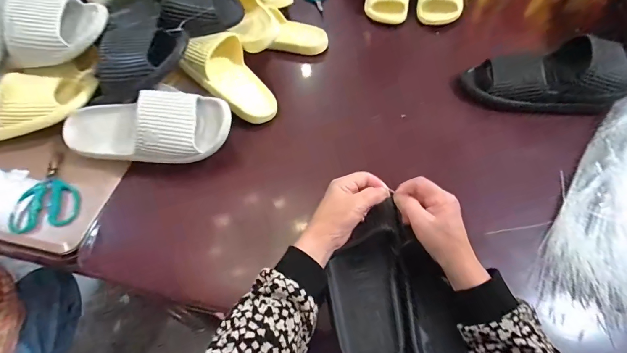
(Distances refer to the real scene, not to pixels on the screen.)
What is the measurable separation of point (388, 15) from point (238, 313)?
73.7 cm

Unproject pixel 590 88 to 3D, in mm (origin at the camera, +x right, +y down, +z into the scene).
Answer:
(504, -161, 594)

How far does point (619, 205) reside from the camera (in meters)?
0.50

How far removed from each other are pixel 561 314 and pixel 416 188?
27.8cm

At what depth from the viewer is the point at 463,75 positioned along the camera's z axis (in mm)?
680

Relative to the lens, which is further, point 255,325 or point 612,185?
point 612,185

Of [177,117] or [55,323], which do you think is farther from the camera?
[55,323]

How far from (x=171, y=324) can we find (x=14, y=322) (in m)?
0.48

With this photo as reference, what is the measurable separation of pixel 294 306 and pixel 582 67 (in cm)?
63.8

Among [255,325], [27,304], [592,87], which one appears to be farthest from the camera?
[27,304]

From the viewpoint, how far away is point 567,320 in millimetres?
449

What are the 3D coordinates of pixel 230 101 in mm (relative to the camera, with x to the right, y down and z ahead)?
(-154, -139, 604)

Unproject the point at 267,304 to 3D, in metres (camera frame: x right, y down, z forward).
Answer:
(-0.051, 0.141, 0.358)

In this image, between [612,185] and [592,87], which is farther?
[592,87]

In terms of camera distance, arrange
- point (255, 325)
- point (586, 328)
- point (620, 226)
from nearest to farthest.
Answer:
point (255, 325), point (586, 328), point (620, 226)

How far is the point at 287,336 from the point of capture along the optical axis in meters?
0.35

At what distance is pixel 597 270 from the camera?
0.45 meters

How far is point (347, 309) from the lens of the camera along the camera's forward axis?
1.394 ft

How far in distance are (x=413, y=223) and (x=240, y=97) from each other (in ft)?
1.30

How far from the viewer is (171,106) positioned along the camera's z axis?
0.51 metres

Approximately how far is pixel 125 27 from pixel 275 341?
0.61m

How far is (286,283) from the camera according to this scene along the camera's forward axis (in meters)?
0.36

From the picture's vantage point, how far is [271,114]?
24.89 inches
